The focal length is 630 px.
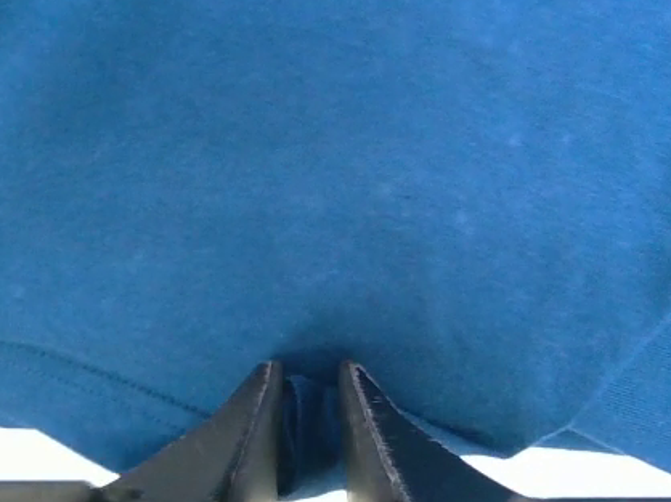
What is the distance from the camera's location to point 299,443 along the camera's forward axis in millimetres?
146

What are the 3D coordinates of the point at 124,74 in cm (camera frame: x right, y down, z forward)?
(-4.0, -3.3, 12.1)

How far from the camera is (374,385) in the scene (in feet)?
0.411

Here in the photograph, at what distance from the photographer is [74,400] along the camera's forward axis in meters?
0.154

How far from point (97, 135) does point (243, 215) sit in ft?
0.107

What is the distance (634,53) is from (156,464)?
0.343 ft

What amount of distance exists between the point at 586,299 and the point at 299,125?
6.6cm

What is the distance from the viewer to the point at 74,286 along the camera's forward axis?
13.5 cm

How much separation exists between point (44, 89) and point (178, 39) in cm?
2.8

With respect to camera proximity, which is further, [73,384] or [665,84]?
[73,384]

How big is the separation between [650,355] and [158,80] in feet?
0.378

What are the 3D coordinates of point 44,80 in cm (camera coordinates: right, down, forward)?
(-5.6, -3.3, 12.1)

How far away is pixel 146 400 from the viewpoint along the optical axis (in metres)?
0.153

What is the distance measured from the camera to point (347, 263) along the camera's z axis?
5.18 inches

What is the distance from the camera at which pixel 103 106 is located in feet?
0.404

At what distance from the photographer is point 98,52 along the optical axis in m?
0.120

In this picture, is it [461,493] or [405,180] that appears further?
[405,180]

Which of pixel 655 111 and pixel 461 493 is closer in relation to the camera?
pixel 461 493

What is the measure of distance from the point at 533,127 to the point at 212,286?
0.237ft

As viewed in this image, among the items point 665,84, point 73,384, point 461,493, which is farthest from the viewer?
point 73,384

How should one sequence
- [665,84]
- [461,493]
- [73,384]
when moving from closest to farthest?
1. [461,493]
2. [665,84]
3. [73,384]

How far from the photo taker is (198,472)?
0.266 ft

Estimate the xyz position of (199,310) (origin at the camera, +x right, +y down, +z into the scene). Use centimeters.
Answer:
(-3.0, 1.3, 13.9)
